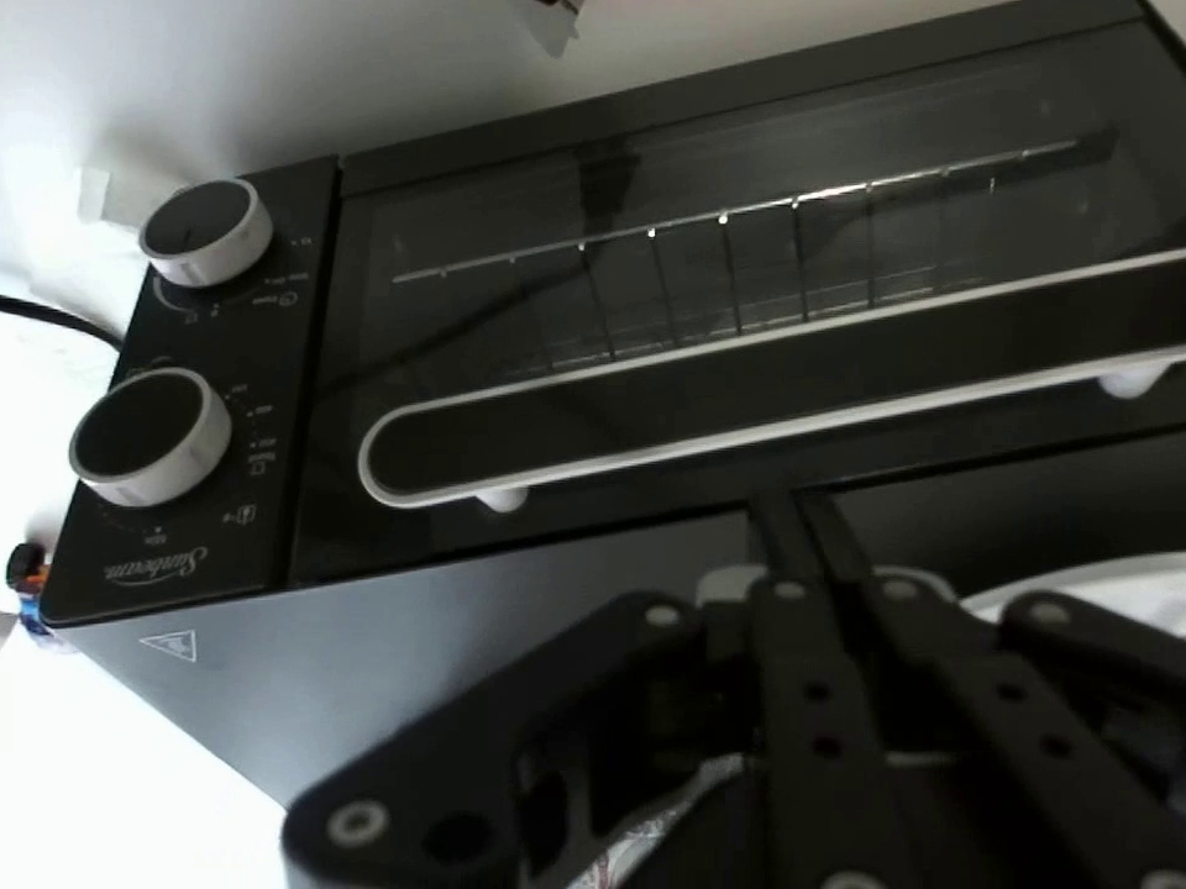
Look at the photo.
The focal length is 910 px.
Give the depth of the oven at (478, 616) relative to the camera. (in centimeters) Roughly is fine. Digits only.
=> 25
what is distance of the door at (749, 309) to the camera
(in centimeters) Roughly is fine. Digits only.
=> 28
What's the minimum gripper opening that fits around the knob at (152, 434) (centimeters)? Roughly is fine. Digits only.
=> 4
